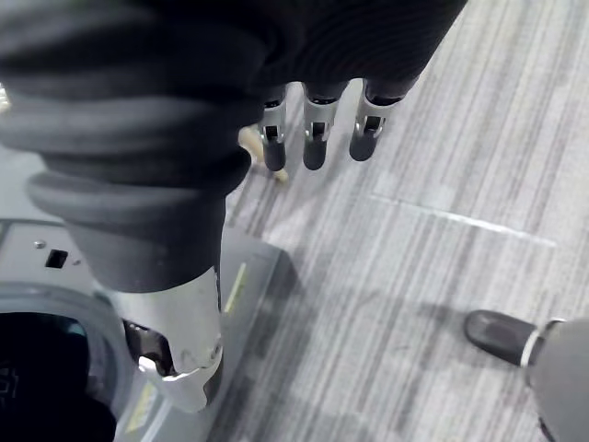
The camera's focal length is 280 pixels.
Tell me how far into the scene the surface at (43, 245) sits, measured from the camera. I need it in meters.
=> 0.240
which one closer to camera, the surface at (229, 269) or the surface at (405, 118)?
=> surface at (229, 269)
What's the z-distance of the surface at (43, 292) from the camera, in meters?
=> 0.249
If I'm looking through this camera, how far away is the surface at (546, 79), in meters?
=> 0.533
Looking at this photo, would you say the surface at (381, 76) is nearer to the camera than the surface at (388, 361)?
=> yes
